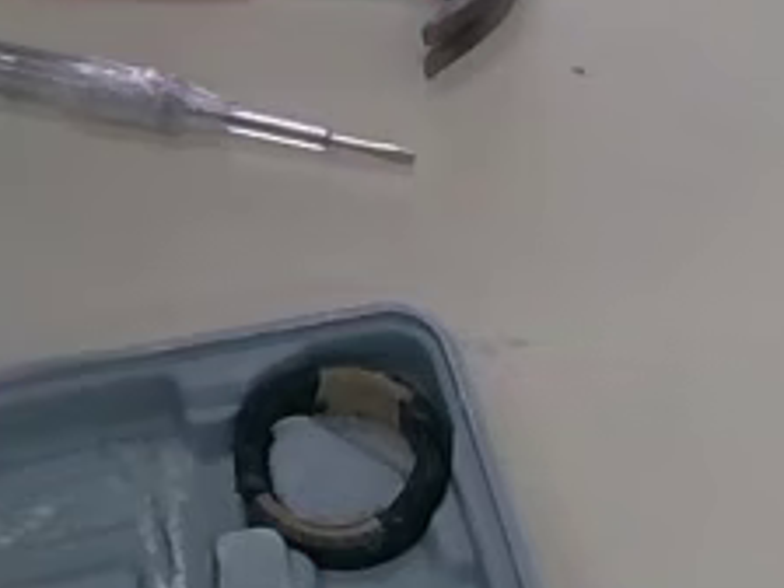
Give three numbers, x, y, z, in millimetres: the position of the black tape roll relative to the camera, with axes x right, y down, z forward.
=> (1, 47, 286)
